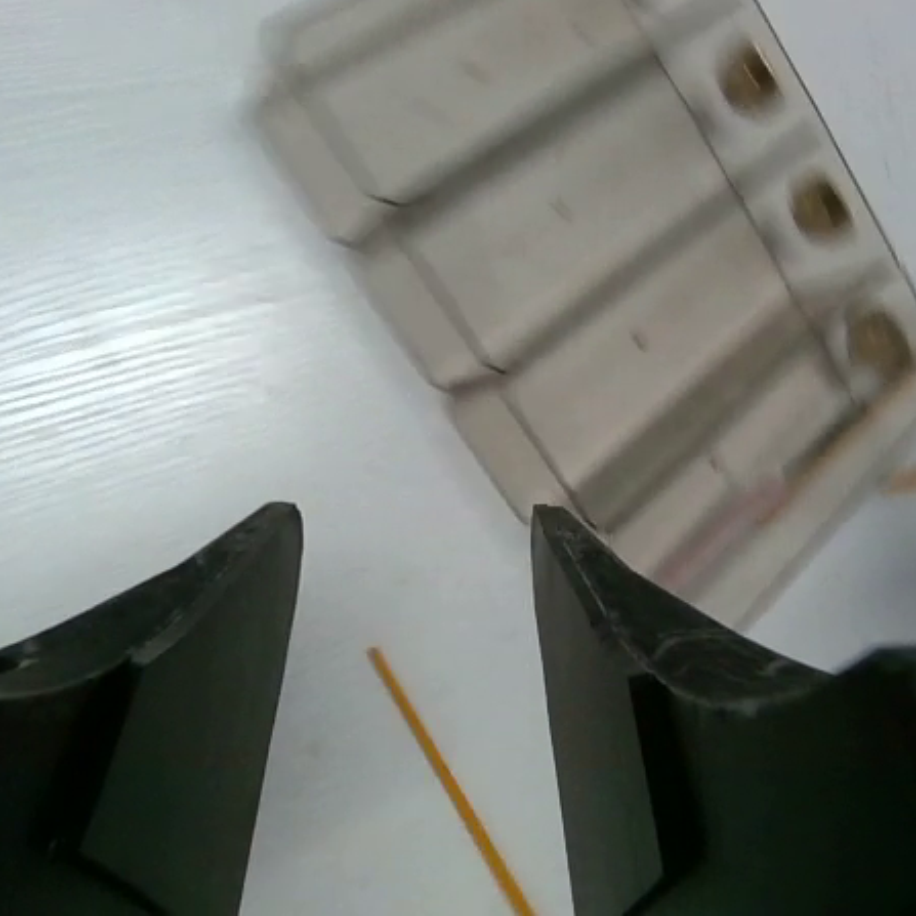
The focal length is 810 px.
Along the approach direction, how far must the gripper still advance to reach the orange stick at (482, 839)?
6 mm.
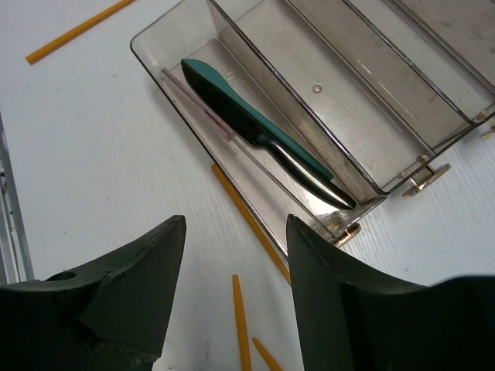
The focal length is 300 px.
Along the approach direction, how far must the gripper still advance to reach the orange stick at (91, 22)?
267 mm.
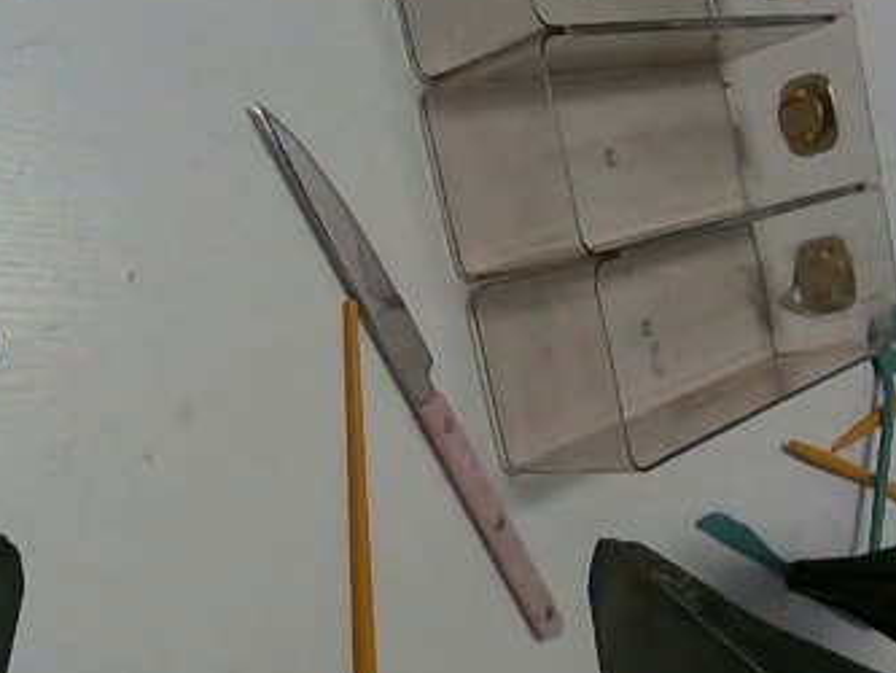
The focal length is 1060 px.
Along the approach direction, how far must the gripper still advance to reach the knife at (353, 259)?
206 mm.
